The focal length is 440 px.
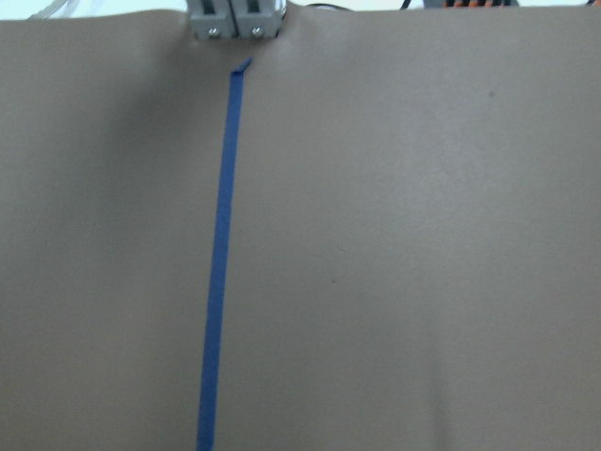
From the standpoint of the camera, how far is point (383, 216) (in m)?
0.29

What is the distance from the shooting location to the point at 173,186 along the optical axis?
1.004 feet

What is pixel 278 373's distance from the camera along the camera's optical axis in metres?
0.26

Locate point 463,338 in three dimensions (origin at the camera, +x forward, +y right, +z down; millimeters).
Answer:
(263, 97, 67)

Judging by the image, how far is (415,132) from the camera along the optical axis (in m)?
0.31

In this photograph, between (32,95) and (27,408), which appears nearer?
(27,408)

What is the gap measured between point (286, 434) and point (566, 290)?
0.19m

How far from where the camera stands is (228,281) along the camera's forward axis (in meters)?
0.28

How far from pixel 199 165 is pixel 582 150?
263 mm

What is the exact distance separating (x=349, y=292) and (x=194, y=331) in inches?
3.86

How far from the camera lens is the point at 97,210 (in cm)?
30.3

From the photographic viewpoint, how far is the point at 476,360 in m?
0.26

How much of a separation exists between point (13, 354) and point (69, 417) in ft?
0.18

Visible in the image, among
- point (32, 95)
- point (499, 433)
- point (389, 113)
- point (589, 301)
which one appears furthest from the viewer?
point (32, 95)

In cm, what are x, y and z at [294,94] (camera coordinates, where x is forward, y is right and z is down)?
(32.5, -0.5, -9.7)

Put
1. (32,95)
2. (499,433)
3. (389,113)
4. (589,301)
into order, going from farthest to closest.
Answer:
(32,95), (389,113), (589,301), (499,433)

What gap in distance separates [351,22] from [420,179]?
0.463 ft

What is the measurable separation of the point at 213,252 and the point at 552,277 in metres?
0.21

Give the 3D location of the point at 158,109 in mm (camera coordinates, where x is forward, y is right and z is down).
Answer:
(327, -105, -86)

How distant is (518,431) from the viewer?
245 millimetres

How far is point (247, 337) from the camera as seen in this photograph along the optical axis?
26.9 centimetres

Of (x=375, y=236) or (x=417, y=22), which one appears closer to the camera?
(x=375, y=236)

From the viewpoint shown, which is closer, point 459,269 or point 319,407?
point 319,407
